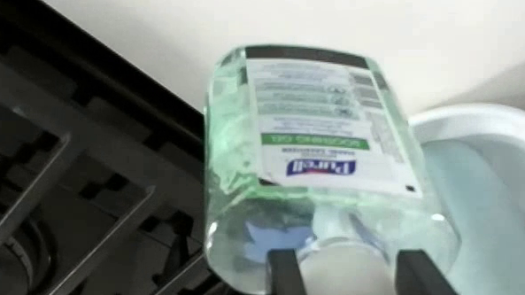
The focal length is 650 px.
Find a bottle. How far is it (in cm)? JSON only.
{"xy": [317, 180], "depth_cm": 17.0}
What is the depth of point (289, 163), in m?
0.173
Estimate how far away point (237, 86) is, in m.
0.203
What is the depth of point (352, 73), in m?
0.212
